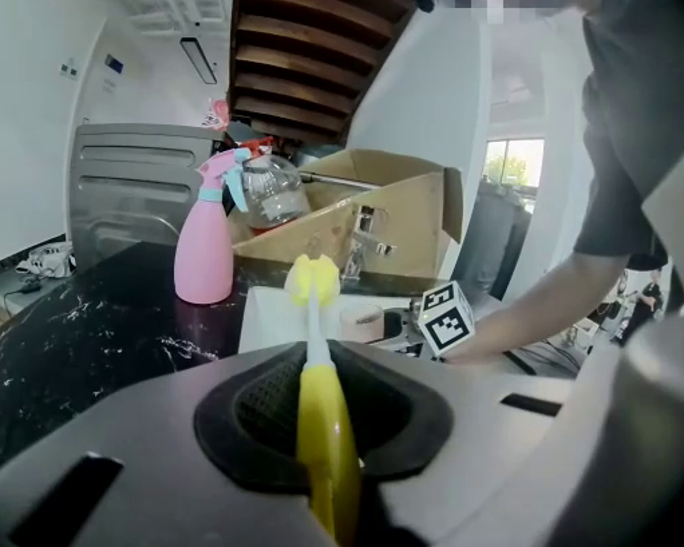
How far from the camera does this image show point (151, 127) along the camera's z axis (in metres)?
0.30

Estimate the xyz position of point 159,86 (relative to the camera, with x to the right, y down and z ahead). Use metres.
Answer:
(-2.280, -2.344, 1.250)

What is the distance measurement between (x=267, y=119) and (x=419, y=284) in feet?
7.52

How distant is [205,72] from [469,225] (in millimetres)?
3676

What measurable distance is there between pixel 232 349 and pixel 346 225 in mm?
354

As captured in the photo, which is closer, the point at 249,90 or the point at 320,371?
the point at 320,371

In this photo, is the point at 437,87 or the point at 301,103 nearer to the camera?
the point at 437,87

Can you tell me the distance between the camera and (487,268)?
1.16m

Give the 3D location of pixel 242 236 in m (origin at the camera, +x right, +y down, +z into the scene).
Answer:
(-0.344, -0.126, 0.638)

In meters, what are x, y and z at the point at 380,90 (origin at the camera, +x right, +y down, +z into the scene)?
(0.422, -1.696, 1.437)

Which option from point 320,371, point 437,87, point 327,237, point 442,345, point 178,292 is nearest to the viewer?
point 320,371

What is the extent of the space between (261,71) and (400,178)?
178.6 centimetres

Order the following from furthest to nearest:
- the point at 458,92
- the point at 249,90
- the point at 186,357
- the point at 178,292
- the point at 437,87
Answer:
the point at 249,90 > the point at 437,87 > the point at 458,92 > the point at 178,292 > the point at 186,357

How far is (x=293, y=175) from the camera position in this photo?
60.7 centimetres

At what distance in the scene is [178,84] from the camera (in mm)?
1524

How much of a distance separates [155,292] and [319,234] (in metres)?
0.34

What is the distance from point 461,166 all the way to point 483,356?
2.915 feet

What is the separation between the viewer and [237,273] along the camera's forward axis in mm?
347

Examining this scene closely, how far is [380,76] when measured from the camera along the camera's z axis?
1423 mm

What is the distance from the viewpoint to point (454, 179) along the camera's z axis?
44.6 centimetres

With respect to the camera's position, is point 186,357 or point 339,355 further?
point 186,357

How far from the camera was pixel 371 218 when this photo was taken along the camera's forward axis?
0.42 m

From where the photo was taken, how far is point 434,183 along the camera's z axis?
0.44 meters
